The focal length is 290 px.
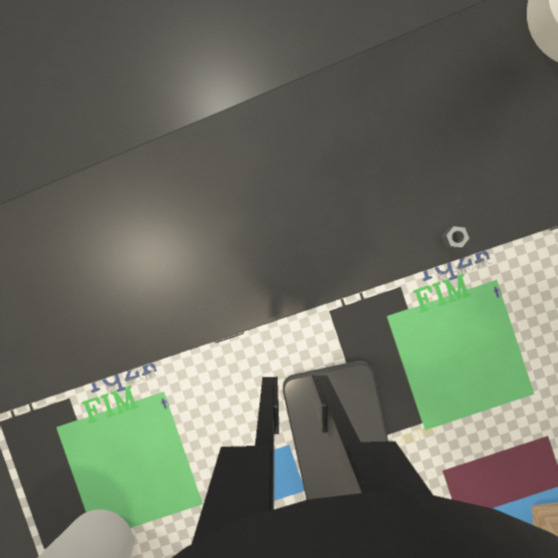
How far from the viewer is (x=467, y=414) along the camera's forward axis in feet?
0.816

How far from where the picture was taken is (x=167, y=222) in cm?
25.0

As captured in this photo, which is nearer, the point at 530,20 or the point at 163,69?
the point at 530,20

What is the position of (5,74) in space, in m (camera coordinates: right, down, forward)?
(-0.912, -0.683, 0.982)

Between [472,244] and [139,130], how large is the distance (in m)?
1.073

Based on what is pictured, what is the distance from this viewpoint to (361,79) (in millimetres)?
247

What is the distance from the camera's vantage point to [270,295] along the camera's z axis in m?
0.250

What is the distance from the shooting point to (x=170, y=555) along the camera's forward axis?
0.252 meters

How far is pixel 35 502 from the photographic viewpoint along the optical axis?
25.1 centimetres

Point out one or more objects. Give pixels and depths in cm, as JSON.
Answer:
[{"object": "nut", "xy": [460, 235], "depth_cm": 24.5}]

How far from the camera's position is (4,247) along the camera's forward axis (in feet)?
0.822

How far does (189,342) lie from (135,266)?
80mm

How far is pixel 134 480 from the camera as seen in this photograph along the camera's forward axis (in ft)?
0.823

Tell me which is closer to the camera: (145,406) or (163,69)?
(145,406)

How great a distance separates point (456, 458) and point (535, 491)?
0.238ft

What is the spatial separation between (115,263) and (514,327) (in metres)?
0.342

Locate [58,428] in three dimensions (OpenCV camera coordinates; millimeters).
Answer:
(-188, 127, 250)

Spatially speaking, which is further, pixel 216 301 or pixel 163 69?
pixel 163 69
